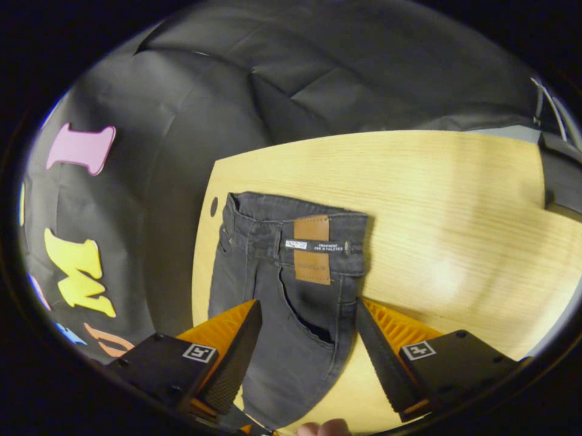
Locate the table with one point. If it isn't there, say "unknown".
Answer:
<464, 224>
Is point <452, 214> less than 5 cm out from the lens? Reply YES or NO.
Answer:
NO.
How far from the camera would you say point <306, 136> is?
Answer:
About 79.1 cm.
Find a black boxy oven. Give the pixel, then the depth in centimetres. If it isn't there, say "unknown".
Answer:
unknown
